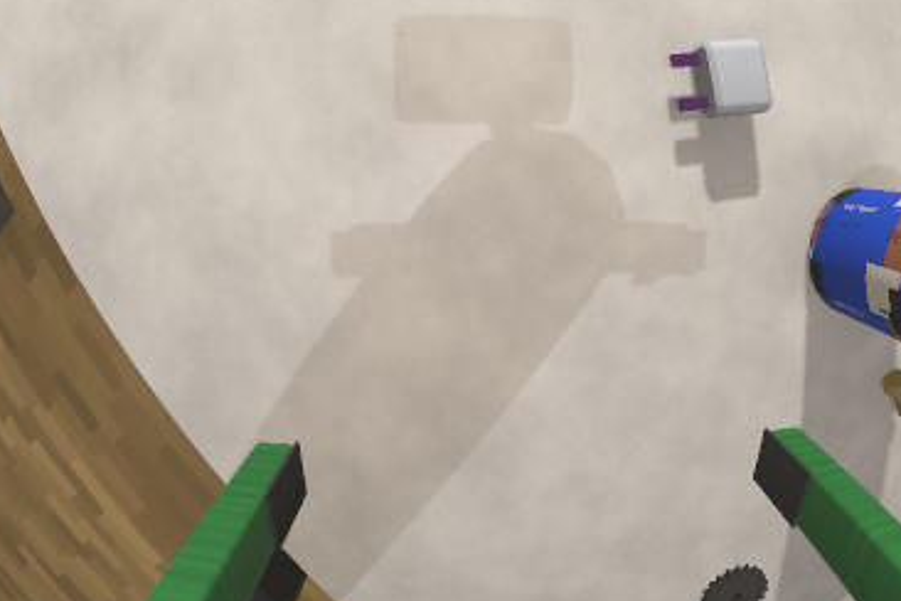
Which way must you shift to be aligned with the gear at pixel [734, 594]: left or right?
Right, judging by the image.
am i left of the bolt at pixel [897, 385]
Yep.
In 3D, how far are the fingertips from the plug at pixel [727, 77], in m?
Something like 0.207 meters.
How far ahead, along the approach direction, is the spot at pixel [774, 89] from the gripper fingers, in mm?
Still 164 millimeters.
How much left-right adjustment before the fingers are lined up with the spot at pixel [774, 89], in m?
About 0.147 meters to the right.
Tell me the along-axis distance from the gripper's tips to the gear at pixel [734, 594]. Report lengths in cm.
15.1 centimeters along the approach axis.
